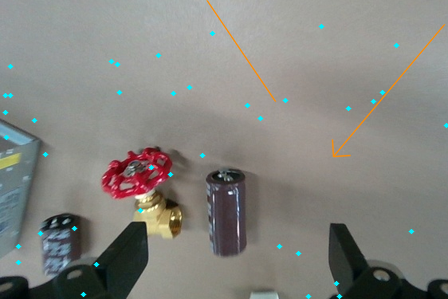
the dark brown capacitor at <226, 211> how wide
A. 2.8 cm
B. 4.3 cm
A. 2.8 cm
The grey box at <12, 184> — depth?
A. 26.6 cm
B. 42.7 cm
A. 26.6 cm
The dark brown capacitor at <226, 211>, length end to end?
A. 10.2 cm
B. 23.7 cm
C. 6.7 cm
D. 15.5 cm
C. 6.7 cm
